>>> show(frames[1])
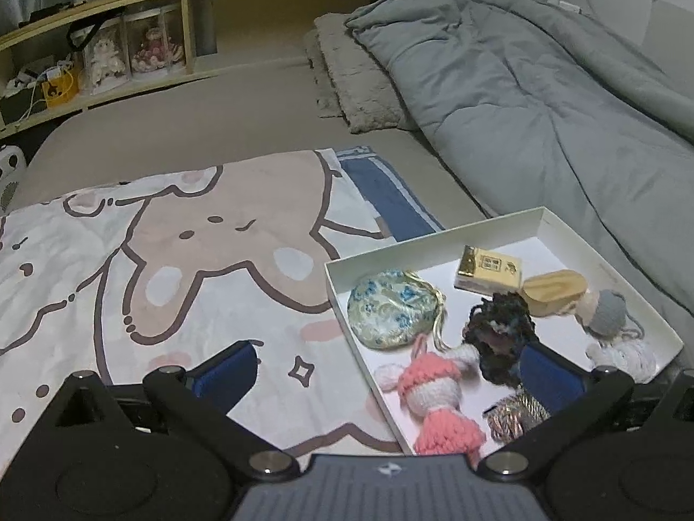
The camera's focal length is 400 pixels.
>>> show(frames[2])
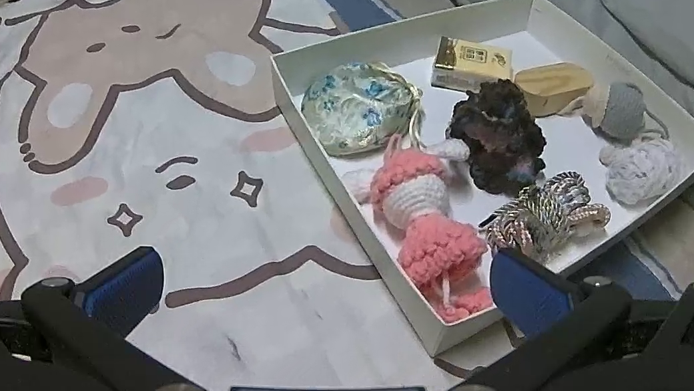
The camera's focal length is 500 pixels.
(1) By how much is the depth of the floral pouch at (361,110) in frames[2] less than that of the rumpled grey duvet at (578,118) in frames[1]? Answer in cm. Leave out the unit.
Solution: 17.5
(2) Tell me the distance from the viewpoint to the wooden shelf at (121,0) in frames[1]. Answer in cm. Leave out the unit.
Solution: 70.9
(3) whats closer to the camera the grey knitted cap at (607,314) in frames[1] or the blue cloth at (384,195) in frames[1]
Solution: grey knitted cap
